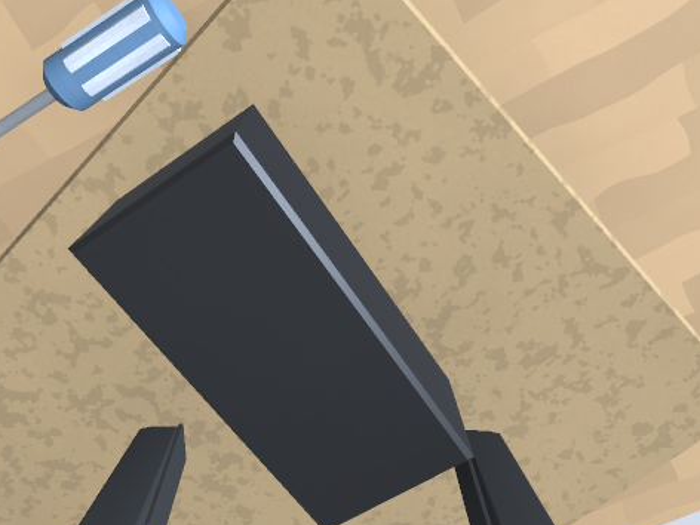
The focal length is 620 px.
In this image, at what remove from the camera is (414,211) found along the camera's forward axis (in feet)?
0.361

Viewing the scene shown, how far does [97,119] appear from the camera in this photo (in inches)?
7.48

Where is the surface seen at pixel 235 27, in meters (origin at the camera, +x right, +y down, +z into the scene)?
(-0.018, -0.037, 0.097)

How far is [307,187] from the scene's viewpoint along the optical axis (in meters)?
0.103

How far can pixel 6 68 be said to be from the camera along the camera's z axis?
18.3 cm

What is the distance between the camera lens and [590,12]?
0.184 m

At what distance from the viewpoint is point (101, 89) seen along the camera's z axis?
171 millimetres

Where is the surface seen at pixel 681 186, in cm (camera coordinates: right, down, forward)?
(10.9, -2.5, 20.7)

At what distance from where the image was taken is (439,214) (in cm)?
11.1

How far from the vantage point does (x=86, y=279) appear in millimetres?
113

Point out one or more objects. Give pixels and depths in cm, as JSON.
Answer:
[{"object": "screwdriver", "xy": [100, 61], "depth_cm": 16.6}, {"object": "box", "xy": [433, 239], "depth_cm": 11.2}, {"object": "block", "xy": [278, 322], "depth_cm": 9.1}]

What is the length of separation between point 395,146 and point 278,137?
0.020 meters

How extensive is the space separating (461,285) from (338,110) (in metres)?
0.040
